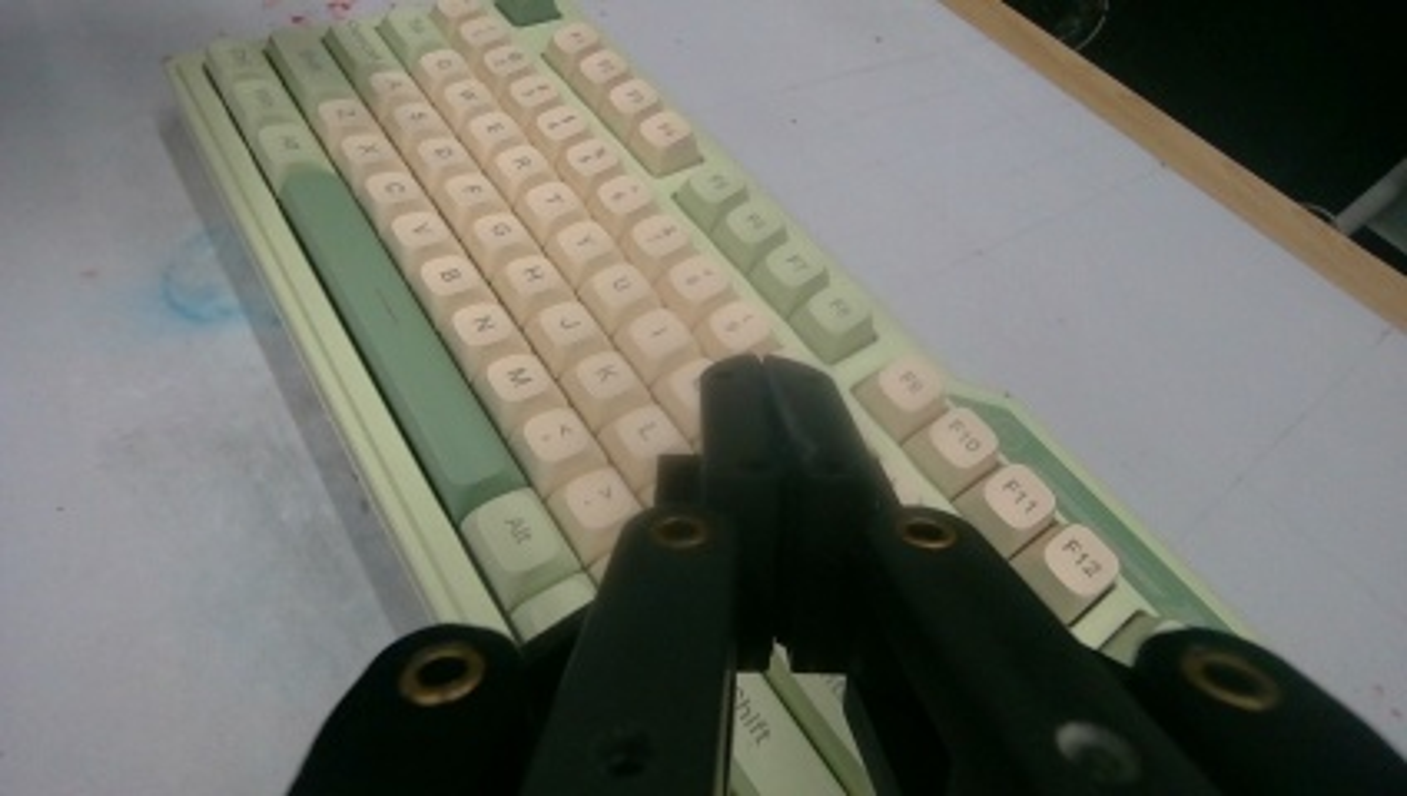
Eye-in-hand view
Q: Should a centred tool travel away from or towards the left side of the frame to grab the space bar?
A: towards
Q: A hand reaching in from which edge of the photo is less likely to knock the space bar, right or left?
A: right
